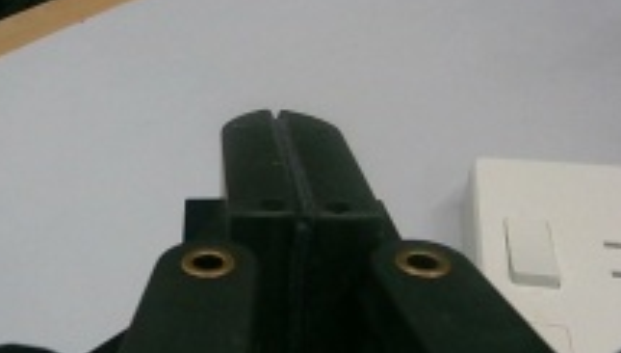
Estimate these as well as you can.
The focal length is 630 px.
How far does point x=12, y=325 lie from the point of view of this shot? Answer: The range from the camera to point x=12, y=325 is 22.2 cm.
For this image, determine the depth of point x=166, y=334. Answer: Seen from the camera, point x=166, y=334 lies at a depth of 6.4 cm.
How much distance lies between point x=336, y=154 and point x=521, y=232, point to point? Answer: The distance separating point x=336, y=154 and point x=521, y=232 is roughly 13.4 cm.
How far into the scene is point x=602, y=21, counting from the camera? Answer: The estimated depth of point x=602, y=21 from the camera is 39.0 cm.
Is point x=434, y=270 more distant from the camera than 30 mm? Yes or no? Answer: yes
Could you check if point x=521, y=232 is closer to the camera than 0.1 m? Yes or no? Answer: no
